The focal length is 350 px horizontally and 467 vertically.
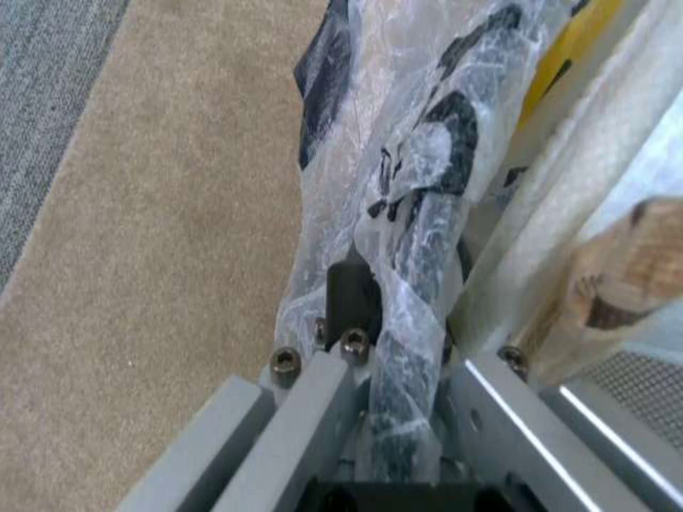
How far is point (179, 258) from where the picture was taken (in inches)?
15.90

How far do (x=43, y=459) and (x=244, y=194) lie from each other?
29.3 centimetres

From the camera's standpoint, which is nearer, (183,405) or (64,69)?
(183,405)

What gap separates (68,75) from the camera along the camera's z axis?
43.9 centimetres

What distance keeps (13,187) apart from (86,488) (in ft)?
0.925

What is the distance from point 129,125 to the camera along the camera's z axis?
0.429 m

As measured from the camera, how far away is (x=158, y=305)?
15.42 inches

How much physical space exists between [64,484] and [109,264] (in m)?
0.175

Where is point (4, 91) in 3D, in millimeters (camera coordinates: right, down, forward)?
(-426, -160, 432)

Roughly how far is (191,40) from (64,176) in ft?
0.662

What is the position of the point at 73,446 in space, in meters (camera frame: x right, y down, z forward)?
(-0.278, 0.146, 0.354)

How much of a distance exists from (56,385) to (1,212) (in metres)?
0.175

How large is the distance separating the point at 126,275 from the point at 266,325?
16.7 centimetres

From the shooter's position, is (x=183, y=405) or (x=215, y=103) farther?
(x=215, y=103)

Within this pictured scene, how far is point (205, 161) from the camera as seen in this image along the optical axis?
42.9cm

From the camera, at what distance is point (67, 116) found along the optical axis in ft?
1.412

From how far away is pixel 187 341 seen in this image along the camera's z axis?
386mm

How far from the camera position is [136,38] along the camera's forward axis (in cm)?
45.3

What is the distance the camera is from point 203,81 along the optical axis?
449 millimetres

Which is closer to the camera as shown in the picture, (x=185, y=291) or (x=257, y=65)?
(x=185, y=291)

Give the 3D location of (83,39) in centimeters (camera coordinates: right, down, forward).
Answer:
(-33.9, -21.7, 44.9)
